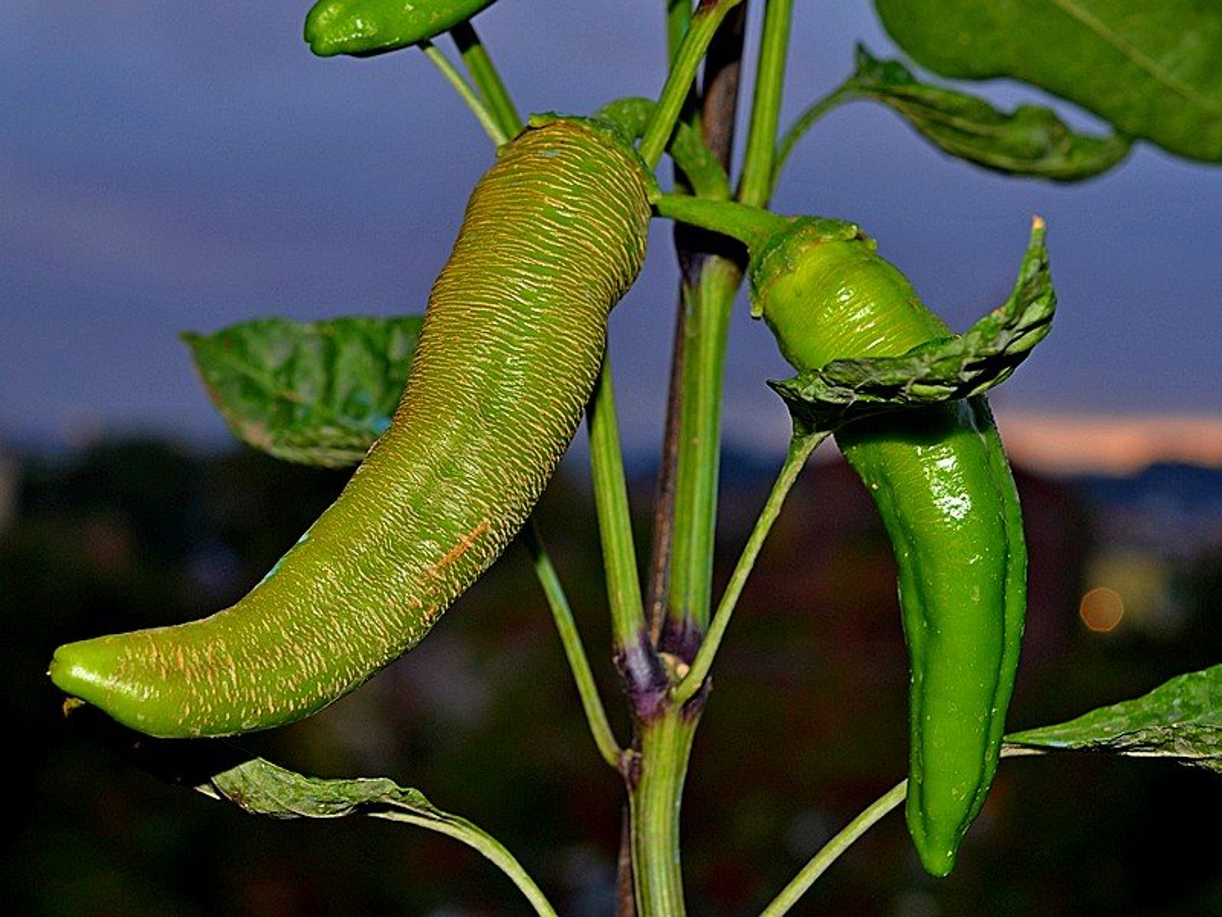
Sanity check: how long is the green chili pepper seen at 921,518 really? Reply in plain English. The longest measurement of the green chili pepper seen at 921,518 is around 8.2 centimetres.
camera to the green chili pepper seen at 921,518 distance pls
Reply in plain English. In this image, the depth of the green chili pepper seen at 921,518 is roughly 25.3 centimetres.
